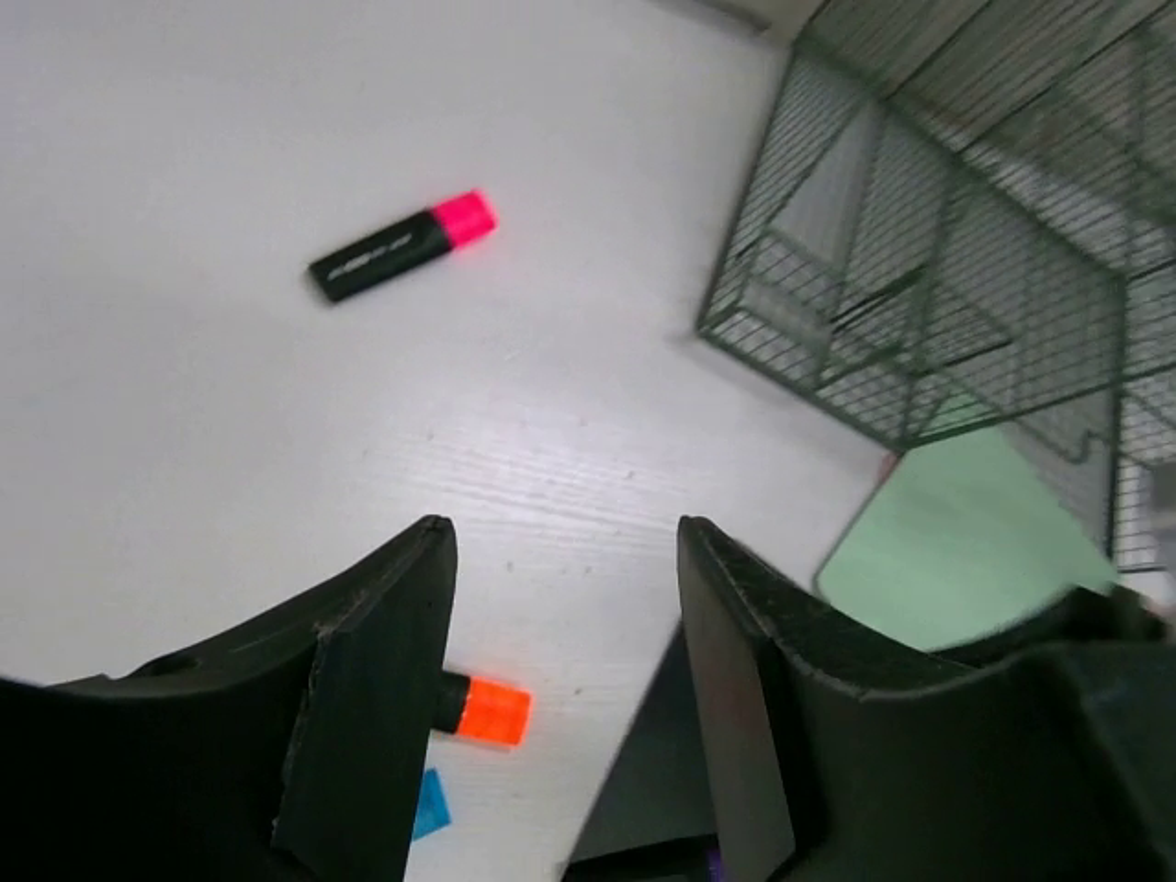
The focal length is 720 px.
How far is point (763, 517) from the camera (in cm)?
44.3
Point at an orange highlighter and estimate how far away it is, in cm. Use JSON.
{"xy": [487, 712], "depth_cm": 33.7}
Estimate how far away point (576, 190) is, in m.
0.451
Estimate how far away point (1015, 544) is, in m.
0.519
